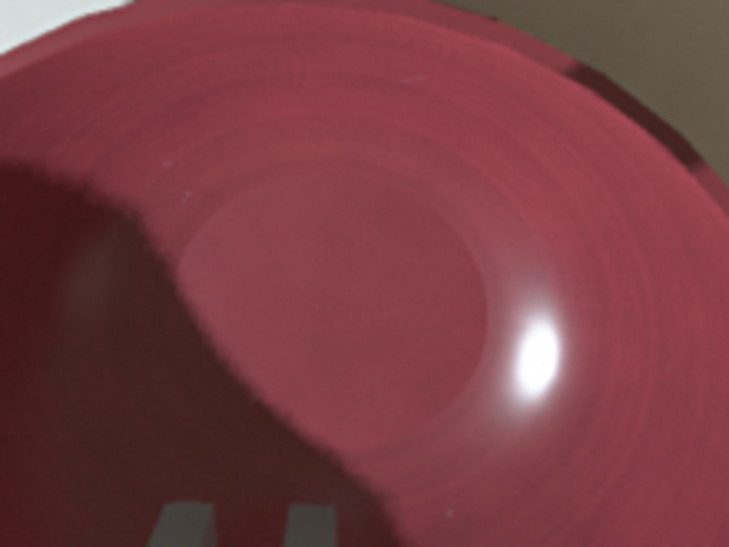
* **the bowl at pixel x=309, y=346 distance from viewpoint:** 26 cm
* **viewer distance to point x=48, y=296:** 24 cm
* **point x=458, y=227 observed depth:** 25 cm
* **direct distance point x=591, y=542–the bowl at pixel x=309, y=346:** 8 cm
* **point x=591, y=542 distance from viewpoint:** 25 cm
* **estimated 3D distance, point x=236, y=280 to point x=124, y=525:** 6 cm
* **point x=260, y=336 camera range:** 26 cm
